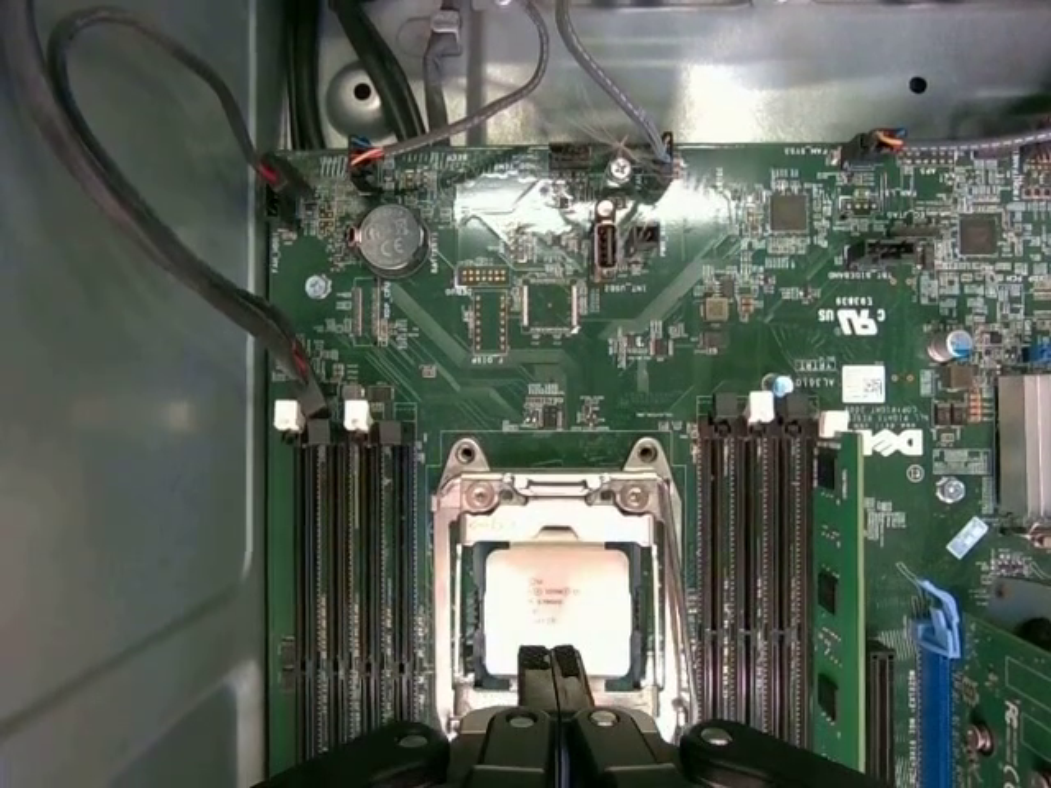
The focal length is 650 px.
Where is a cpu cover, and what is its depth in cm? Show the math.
Pixel: (554, 517)
Endpoints: (433, 590), (681, 587)
Size in the image = √((681 - 433)² + (590 - 587)²) = 248 px
Real size ≈ 7.5 cm
Distance from the camera = focal length × real size / size in the image = 650 × 7.5 / 248 = 19.7 cm
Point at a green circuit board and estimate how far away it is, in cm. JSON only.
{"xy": [657, 329], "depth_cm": 20.0}
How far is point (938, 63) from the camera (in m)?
0.21
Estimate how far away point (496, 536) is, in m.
0.19
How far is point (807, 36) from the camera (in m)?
0.21
